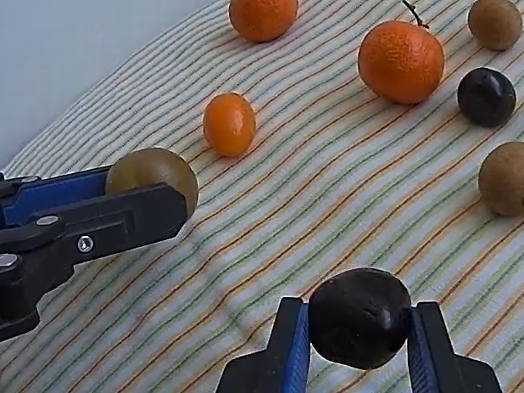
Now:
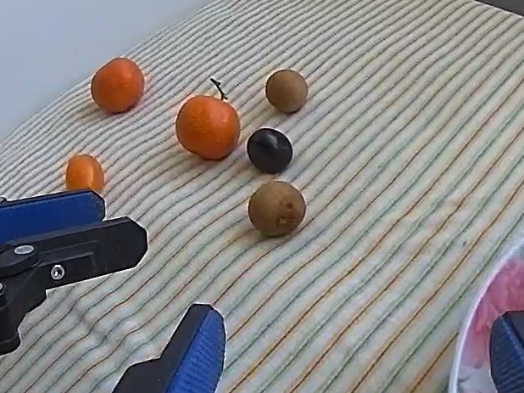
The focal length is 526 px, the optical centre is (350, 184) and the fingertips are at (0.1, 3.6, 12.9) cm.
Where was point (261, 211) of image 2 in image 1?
[505, 184]
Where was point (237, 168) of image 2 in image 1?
[442, 118]
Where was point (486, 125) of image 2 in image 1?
out of view
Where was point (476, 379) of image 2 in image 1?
out of view
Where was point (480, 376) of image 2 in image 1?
out of view
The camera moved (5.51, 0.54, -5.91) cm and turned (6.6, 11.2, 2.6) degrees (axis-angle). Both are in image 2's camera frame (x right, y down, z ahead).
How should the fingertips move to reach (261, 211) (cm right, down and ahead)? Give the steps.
Same point in image 1: (505, 184)
Lens distortion: small
Corrected for the turn = (505, 184) rotated by (-6.6, -11.2, -2.6) degrees = (400, 239)
Parallax in x = 400 - 261 = 139 px
Pixels from centre = 400 - 350 = 50 px
Depth = (focal length * move right - pixels from centre * move ahead) / parallax = (526 * 5.51 - 50 * (-5.91)) / 139 = (2898.26 - (-295.5)) / 139 = 3193.76 / 139 = 23.0 cm
Right of the camera = (x - centre x) * depth / focal length = (261 - 350) * 23.0 / 526 = -3.9 cm
Down from the camera = (y - centre y) * depth / focal length = (211 - 184) * 23.0 / 526 = 1.2 cm
From the fingertips = (right, down, depth) - fingertips = (-3.9, 1.2, 23.0) - (0.1, 3.6, 12.9) = (-4.0, -2.4, 10.1) cm
Between the fingers? no
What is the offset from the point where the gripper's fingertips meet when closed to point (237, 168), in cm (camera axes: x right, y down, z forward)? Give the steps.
Same point in image 1: (442, 118)
Lens distortion: small
Corrected for the turn = (442, 118) rotated by (-6.6, -11.2, -2.6) degrees = (336, 178)
Parallax in x = 336 - 237 = 99 px
Pixels from centre = 336 - 350 = -14 px
Depth = (focal length * move right - pixels from centre * move ahead) / parallax = (526 * 5.51 - (-14) * (-5.91)) / 99 = (2898.26 - 82.74) / 99 = 2815.52 / 99 = 28.4 cm
Right of the camera = (x - centre x) * depth / focal length = (237 - 350) * 28.4 / 526 = -6.1 cm
Down from the camera = (y - centre y) * depth / focal length = (168 - 184) * 28.4 / 526 = -0.9 cm
From the fingertips = (right, down, depth) - fingertips = (-6.1, -0.9, 28.4) - (0.1, 3.6, 12.9) = (-6.2, -4.5, 15.5) cm
Between the fingers? no
